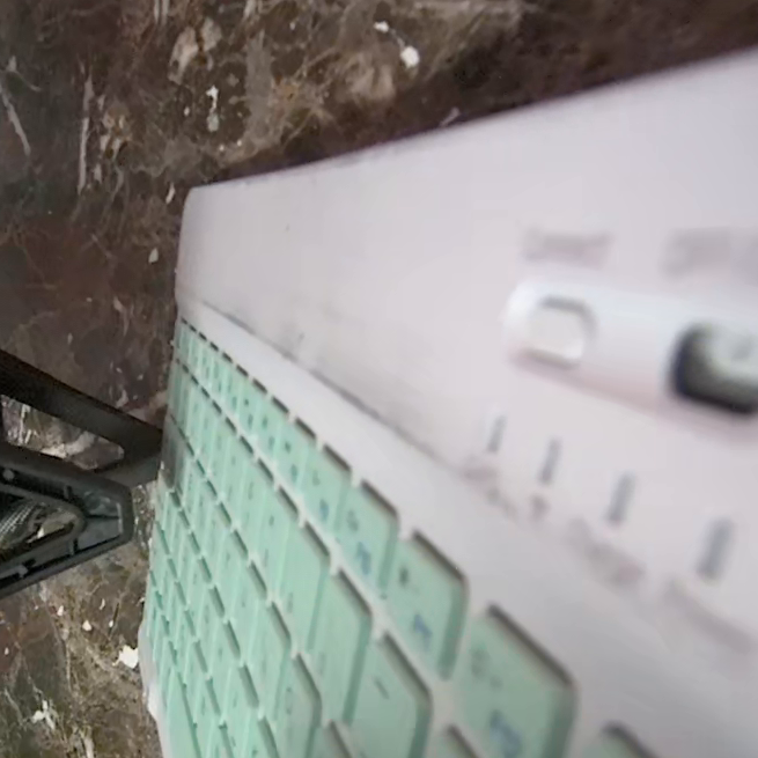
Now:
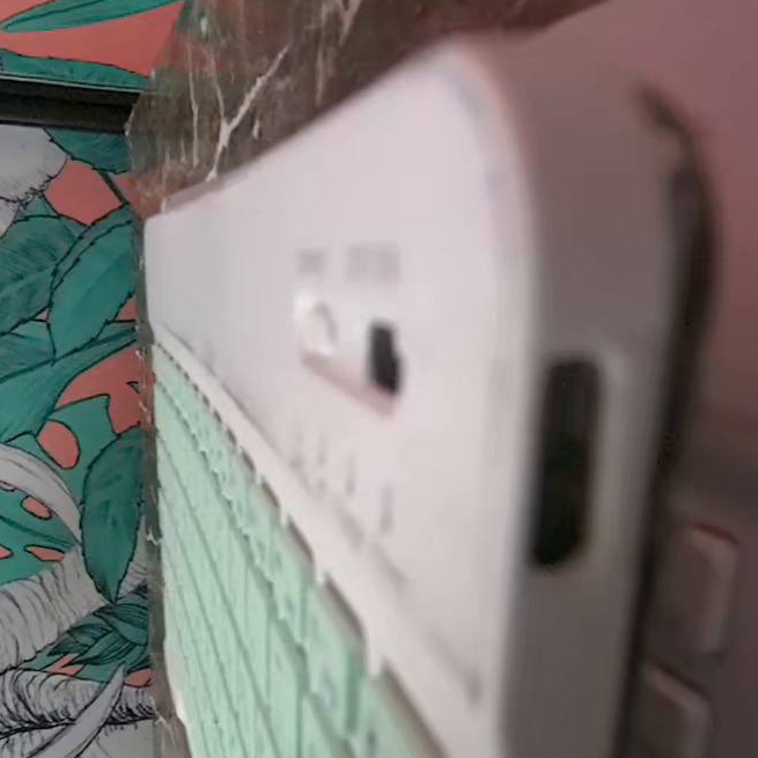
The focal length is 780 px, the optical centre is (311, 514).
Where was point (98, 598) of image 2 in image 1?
out of view
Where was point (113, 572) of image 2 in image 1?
out of view
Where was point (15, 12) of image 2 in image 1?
out of view
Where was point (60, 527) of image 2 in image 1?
out of view
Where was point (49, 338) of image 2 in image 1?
out of view
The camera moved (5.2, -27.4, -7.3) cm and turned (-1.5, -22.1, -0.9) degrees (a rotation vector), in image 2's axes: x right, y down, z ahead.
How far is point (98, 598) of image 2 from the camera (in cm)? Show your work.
Match in image 1: out of view, so can't triangulate
Depth by eye: about 80.1 cm
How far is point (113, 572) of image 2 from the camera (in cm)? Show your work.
Match in image 1: out of view, so can't triangulate
Depth by eye: about 80.2 cm
